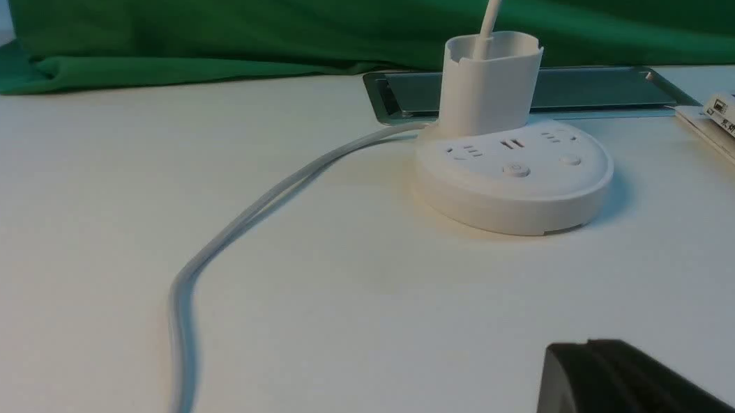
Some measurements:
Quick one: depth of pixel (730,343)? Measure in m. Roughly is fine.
0.30 m
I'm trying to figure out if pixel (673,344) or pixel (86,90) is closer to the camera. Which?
pixel (673,344)
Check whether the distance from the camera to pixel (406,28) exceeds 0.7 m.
no
